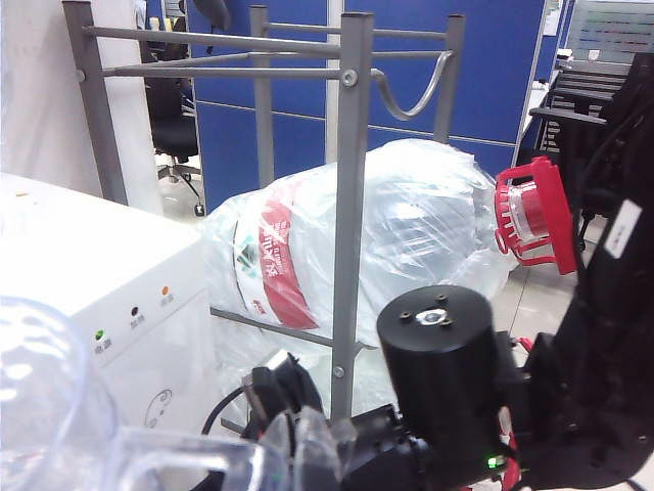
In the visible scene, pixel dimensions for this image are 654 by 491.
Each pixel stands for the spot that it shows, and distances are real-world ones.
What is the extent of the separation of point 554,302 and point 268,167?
1.511m

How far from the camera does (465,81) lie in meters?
1.423

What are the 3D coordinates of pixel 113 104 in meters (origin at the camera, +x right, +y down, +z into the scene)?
(-0.266, -0.170, 0.558)

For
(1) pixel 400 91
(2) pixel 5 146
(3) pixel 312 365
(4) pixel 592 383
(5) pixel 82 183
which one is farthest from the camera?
(1) pixel 400 91

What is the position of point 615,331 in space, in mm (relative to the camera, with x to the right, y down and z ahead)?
(128, 39, 213)

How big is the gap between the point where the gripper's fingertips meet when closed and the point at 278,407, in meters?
0.167

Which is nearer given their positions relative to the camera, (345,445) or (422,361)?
(422,361)

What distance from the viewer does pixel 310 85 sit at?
1.614m

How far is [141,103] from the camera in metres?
0.600

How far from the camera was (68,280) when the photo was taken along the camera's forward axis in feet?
0.801

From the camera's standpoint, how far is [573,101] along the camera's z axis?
2074mm

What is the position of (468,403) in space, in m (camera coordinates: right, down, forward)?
(0.065, 0.077, 0.230)

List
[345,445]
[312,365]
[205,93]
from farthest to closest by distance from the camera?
[205,93]
[312,365]
[345,445]

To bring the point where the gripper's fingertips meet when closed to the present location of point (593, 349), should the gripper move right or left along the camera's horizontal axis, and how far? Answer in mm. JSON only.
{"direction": "right", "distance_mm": 131}

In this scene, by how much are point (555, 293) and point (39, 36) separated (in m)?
1.952

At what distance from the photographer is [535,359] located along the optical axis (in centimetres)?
26.3

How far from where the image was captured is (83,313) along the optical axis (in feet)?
0.768

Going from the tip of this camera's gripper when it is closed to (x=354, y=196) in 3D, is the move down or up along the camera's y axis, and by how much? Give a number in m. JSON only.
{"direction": "up", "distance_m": 0.083}

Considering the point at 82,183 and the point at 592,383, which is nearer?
the point at 592,383

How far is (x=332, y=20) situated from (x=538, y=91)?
107.1 centimetres

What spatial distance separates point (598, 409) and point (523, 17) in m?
1.351

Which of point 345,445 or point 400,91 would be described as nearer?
point 345,445

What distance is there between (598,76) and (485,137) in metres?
1.700

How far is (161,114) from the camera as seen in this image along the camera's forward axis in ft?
8.539

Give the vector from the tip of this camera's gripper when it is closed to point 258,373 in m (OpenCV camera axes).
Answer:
(-0.032, 0.029, 0.151)

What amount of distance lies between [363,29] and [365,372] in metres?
0.460

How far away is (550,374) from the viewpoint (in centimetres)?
24.7
